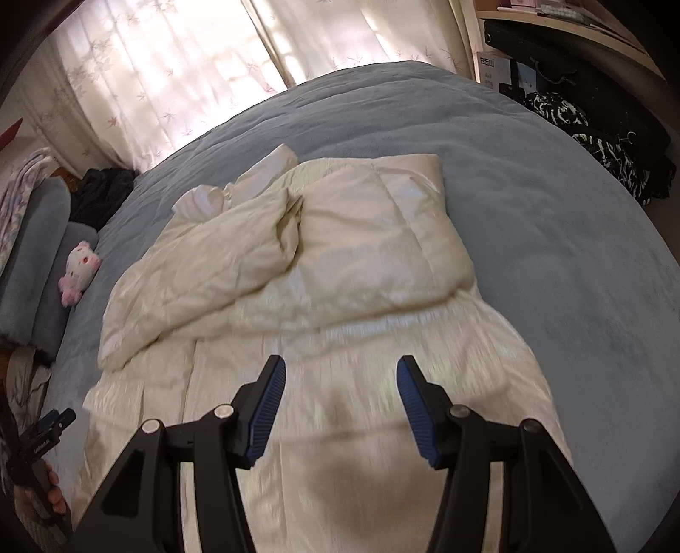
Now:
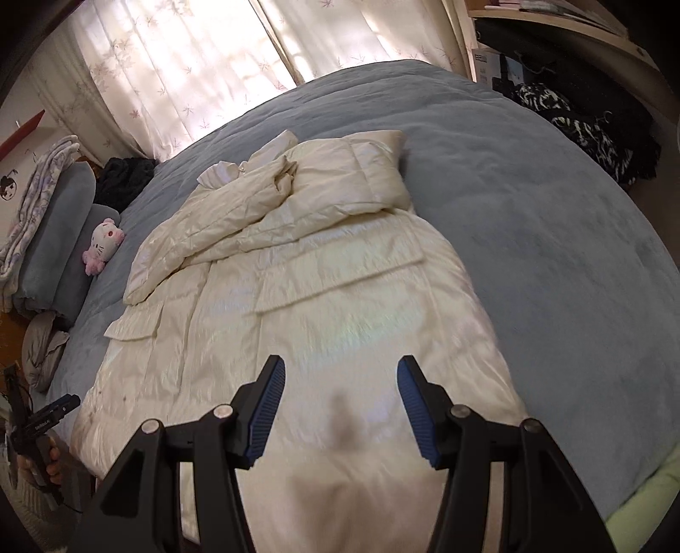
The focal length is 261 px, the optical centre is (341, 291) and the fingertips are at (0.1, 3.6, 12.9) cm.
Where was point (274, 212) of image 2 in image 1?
[279, 282]
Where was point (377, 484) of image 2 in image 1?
out of view
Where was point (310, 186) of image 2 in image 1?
[331, 246]
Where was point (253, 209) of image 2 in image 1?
[248, 276]
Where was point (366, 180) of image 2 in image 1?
[419, 247]
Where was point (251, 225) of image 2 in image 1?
[247, 297]
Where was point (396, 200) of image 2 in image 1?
[462, 281]
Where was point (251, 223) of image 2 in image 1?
[247, 294]
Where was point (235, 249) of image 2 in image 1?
[227, 330]
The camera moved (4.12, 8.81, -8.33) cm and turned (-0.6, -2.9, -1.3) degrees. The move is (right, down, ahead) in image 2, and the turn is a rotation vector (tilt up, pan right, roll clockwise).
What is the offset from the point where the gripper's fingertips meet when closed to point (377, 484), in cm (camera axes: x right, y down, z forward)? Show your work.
Match in image 1: out of view, so can't triangulate
Depth ≈ 12.5 cm
Right of the camera ≈ 2.2 cm
Down from the camera ≈ 11.7 cm
Offset = (right, down, depth) − fingertips = (2.2, 11.7, 12.5) − (0.1, 3.6, 12.9) = (2.1, 8.1, -0.4) cm
Between the fingers? no
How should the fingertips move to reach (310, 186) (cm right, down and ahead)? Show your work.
Match in image 1: (331, 246)
Lens distortion: too large to triangulate
Depth ≈ 30.6 cm
Right of the camera ≈ -3.9 cm
Down from the camera ≈ -13.2 cm
Offset = (right, down, depth) − fingertips = (-3.9, -13.2, 30.6) − (0.1, 3.6, 12.9) = (-4.0, -16.8, 17.7) cm
Between the fingers? no
